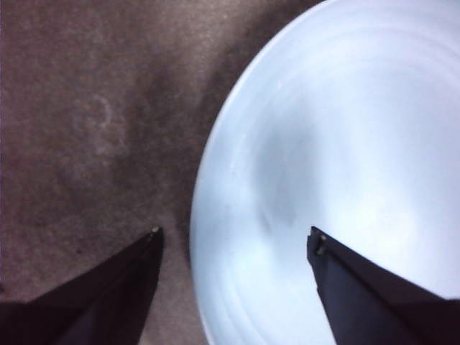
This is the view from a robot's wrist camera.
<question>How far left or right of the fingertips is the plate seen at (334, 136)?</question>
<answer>45 millimetres to the right, approximately.</answer>
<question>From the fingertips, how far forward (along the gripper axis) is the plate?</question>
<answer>Around 29 millimetres forward.</answer>
